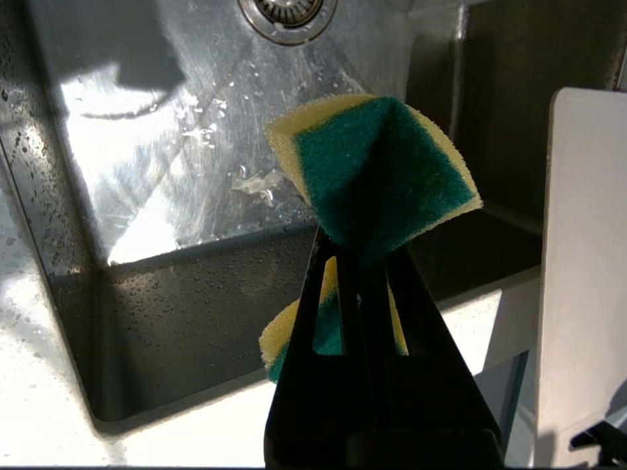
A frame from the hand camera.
Pixel (x=71, y=358) is it farther from camera than the sponge at pixel (x=380, y=169)?
yes
Need to know the nearer one: pixel (x=413, y=210) or pixel (x=224, y=303).
pixel (x=413, y=210)
Could you check which is nearer to the camera, pixel (x=74, y=22) or pixel (x=162, y=228)?
pixel (x=74, y=22)
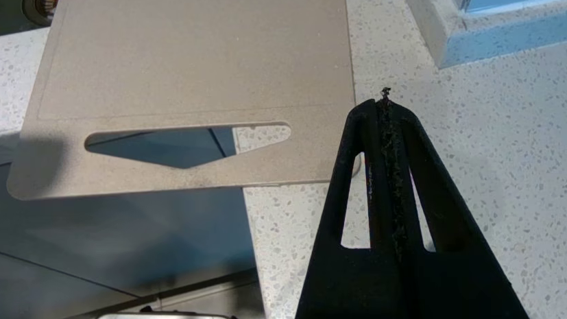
Pixel (x=531, y=143) is it farther from camera than pixel (x=112, y=265)?
no
Need to know the nearer one: pixel (x=485, y=10) or the board at pixel (x=199, y=19).
pixel (x=485, y=10)
Could you check which is nearer to the camera, pixel (x=92, y=53) or pixel (x=529, y=208)?
pixel (x=529, y=208)
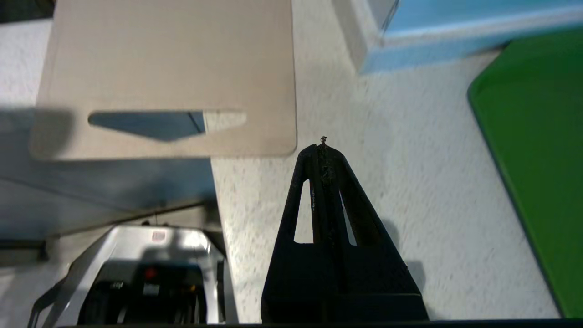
Could you check which is nearer to the camera, pixel (x=186, y=154) or pixel (x=240, y=25)?
pixel (x=186, y=154)
